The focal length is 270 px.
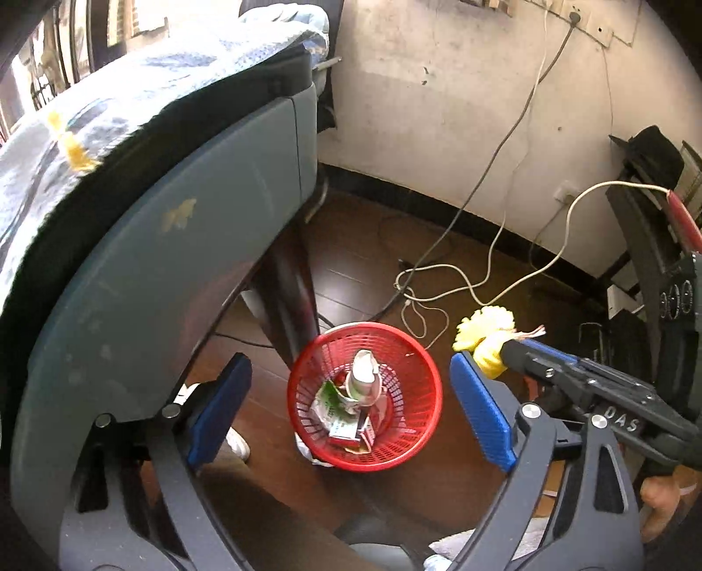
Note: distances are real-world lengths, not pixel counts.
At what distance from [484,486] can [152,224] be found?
0.936 meters

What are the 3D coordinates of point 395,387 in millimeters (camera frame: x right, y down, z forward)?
(77, 186, 449)

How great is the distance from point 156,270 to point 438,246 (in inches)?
40.48

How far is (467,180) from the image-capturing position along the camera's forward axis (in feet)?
2.847

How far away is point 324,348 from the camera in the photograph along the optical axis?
0.389m

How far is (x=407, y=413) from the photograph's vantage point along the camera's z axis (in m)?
0.401

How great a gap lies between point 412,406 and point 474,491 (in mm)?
532

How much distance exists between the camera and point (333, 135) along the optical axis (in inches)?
37.20

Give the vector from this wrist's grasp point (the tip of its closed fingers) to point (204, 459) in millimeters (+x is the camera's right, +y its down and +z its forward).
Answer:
(-47, 22, -67)

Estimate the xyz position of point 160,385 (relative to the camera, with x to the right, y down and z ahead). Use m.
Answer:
(-0.093, 0.051, 0.100)

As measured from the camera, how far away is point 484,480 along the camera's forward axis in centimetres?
58.0

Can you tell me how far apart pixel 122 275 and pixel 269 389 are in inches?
28.83

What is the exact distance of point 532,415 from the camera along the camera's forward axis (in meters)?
0.064

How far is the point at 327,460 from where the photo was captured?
0.930ft

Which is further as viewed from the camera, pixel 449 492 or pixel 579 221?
pixel 579 221

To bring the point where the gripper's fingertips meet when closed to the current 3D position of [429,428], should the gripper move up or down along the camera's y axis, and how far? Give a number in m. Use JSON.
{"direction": "down", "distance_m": 0.160}

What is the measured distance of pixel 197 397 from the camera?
0.268 ft

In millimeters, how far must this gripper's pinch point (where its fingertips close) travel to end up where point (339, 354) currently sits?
308

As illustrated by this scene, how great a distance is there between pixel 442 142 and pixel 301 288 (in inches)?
30.99

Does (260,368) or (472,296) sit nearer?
(260,368)

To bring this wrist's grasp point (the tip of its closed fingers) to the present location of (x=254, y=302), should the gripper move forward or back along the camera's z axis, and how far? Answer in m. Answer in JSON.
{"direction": "forward", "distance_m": 0.160}

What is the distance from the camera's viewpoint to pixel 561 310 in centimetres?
89.3

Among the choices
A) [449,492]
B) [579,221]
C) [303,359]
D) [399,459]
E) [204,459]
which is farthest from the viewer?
[579,221]

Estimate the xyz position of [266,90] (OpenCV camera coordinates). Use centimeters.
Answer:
(-3.8, -8.4, 9.4)

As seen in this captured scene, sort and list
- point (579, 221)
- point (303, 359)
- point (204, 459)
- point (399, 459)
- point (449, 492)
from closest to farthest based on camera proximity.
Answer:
point (204, 459), point (399, 459), point (303, 359), point (449, 492), point (579, 221)

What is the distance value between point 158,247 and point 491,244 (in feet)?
3.800

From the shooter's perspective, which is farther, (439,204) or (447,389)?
(439,204)
